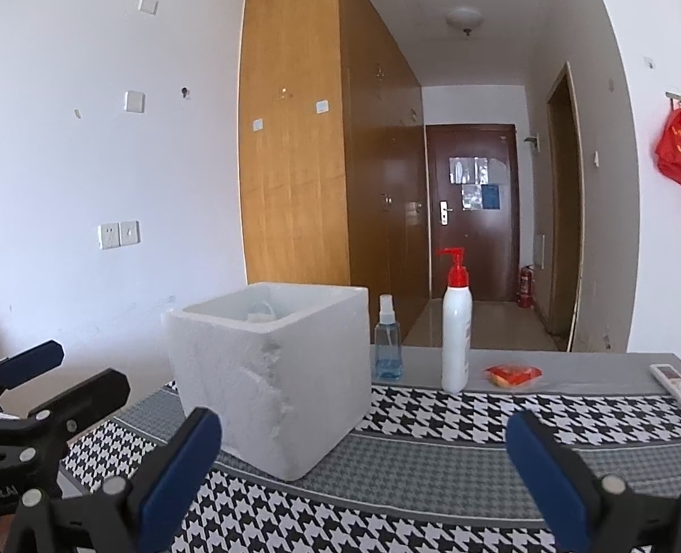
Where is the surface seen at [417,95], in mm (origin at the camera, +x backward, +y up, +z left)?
(-3275, 1960, -782)

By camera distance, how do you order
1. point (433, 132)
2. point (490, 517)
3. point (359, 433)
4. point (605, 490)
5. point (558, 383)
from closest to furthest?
point (605, 490)
point (490, 517)
point (359, 433)
point (558, 383)
point (433, 132)

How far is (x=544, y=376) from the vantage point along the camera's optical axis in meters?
0.45

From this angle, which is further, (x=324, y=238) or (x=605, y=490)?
(x=324, y=238)

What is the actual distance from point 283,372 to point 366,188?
161.6 centimetres

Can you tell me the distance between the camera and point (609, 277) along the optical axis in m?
1.30

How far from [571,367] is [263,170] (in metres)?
1.57

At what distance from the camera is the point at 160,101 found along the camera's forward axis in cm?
117.7

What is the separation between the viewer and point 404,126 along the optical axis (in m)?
2.67

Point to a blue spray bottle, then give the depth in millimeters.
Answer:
[388, 340], 502 millimeters

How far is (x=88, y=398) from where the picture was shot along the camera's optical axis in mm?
109

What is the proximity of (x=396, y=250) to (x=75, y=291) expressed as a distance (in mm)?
2003

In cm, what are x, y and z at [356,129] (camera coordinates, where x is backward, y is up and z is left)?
(-161.9, 73.6, -6.8)

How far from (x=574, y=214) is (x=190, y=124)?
2.66 m

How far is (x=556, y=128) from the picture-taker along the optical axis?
7.142ft

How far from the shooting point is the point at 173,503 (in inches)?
2.65

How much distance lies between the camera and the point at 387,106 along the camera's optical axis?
2155 mm

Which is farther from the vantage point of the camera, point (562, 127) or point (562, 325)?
point (562, 325)

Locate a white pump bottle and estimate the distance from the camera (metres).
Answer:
(455, 323), 0.430 metres

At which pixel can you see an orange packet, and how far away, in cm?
(512, 375), 43.1 cm
